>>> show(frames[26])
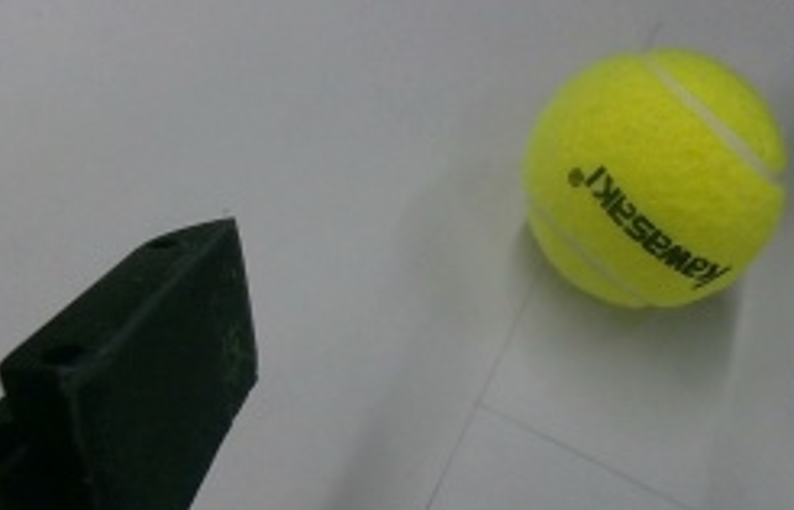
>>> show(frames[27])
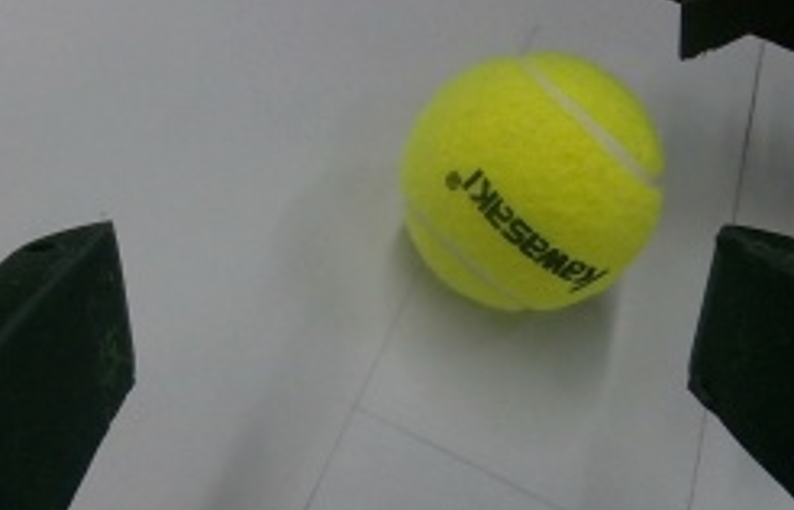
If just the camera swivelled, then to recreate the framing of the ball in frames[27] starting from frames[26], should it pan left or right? right
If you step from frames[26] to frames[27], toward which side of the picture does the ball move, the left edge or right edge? left edge
